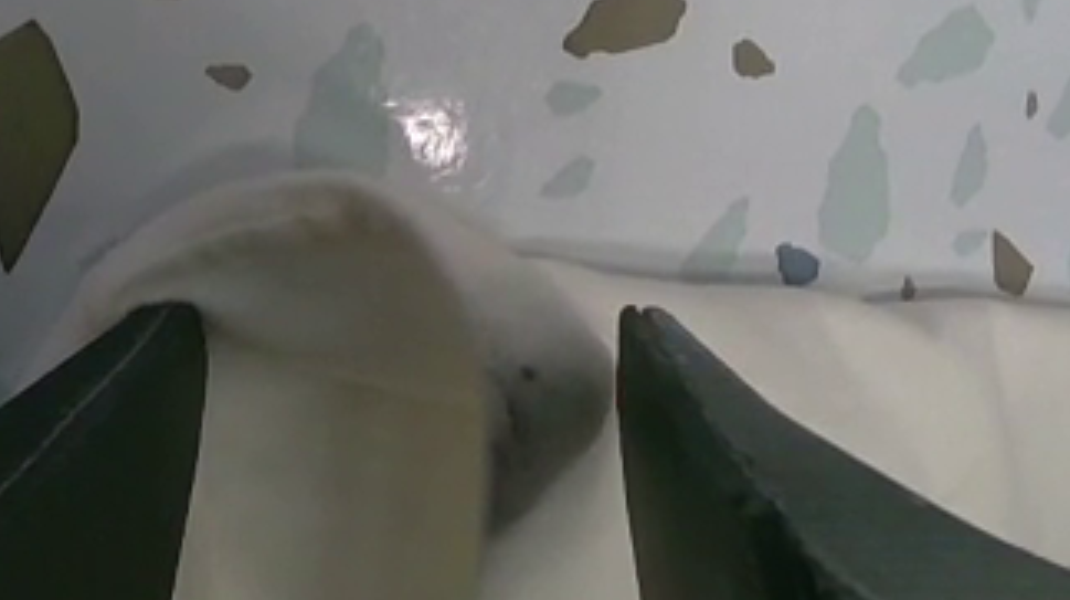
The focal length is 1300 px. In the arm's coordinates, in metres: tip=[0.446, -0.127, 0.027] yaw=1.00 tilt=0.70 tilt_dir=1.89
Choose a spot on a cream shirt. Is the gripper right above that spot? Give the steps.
Cream shirt: at (356, 306)
Spot straight below the gripper: (393, 319)
Error right in the picture ≈ -0.004 m
Error up in the picture ≈ 0.002 m
Picture right, in the arm's axes = (cos(yaw), sin(yaw)) = (cos(1.00), sin(1.00)) = (0.540, 0.841)
Picture up, in the arm's axes = (-sin(yaw), cos(yaw)) = (-0.841, 0.540)
Move = error right × picture right + error up × picture up = -0.004 × (0.540, 0.841) + 0.002 × (-0.841, 0.540) = (-0.004, -0.002) m
Goal = tip + move = (0.446, -0.127) + (-0.004, -0.002) = (0.442, -0.129) m
Distance to move = √((-0.004)² + (-0.002)²) = 0.004 m
Lined up (within 0.02 m)? 0.004 < 0.02, so yes
